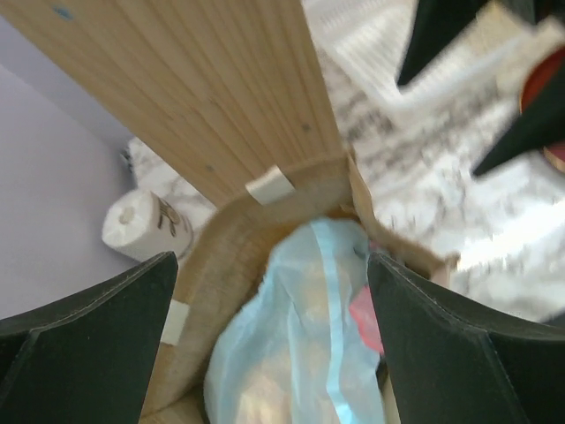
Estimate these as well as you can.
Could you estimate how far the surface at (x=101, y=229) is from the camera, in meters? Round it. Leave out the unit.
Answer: 0.62
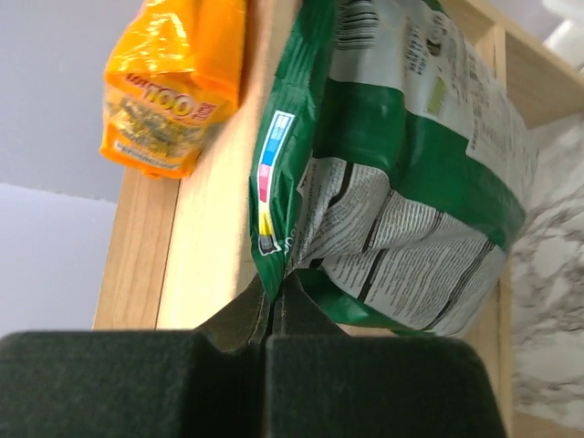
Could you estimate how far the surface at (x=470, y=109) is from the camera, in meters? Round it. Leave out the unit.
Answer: 0.17
